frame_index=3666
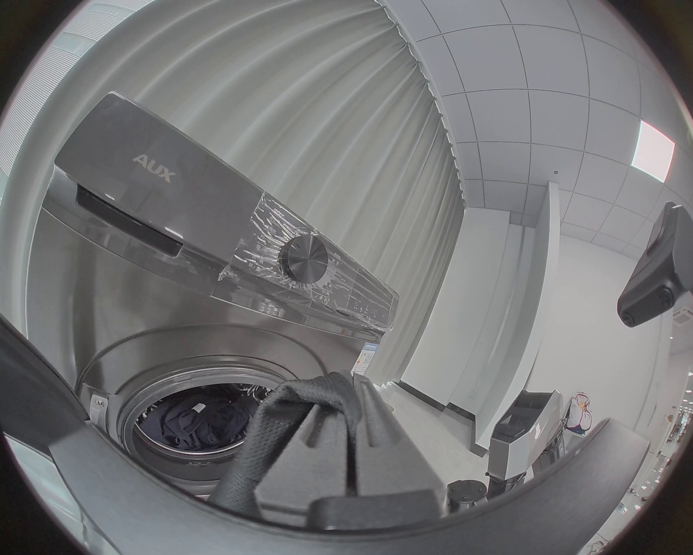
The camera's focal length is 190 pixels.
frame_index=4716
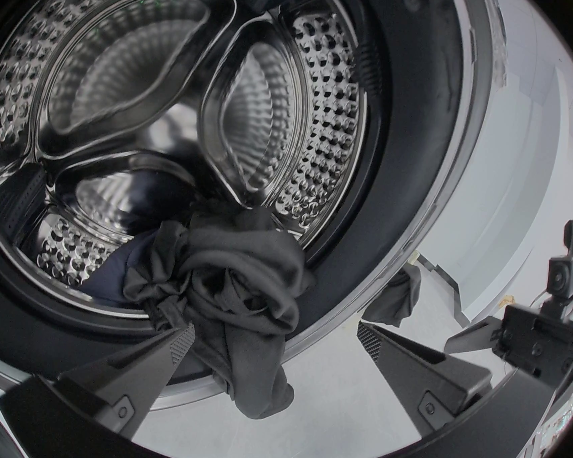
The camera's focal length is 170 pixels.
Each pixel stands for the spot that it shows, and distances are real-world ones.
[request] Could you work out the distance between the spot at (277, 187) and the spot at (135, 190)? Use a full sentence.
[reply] The Euclidean distance from the spot at (277, 187) to the spot at (135, 190) measures 0.30m.
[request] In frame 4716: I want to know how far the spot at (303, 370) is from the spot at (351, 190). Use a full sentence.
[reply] The estimated distance from the spot at (351, 190) to the spot at (303, 370) is 0.49m.
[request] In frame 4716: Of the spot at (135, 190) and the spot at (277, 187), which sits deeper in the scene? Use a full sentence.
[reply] For the spot at (135, 190) versus the spot at (277, 187), the deeper object is the spot at (277, 187).
